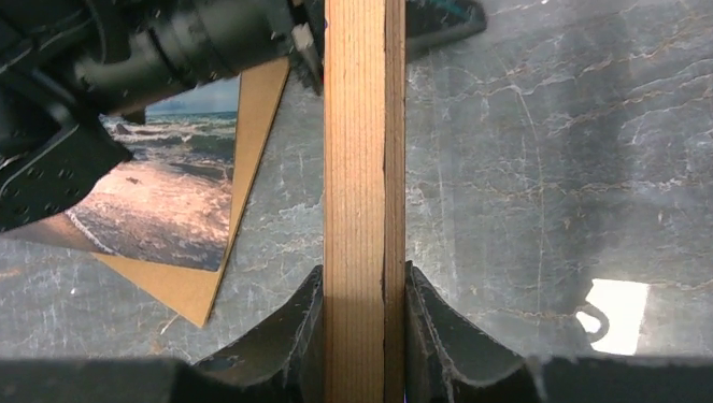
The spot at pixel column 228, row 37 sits 22.5 cm from the camera.
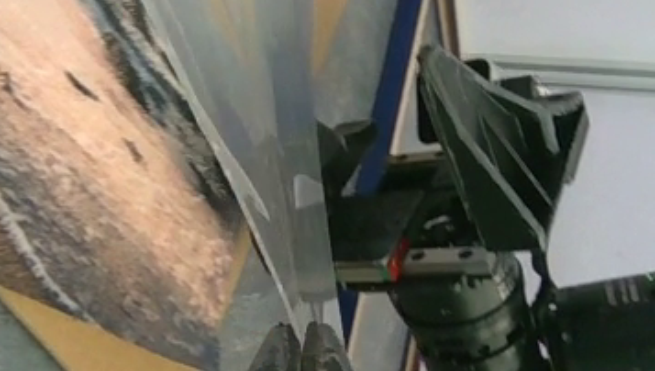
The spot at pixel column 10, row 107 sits 20.1 cm from the camera.
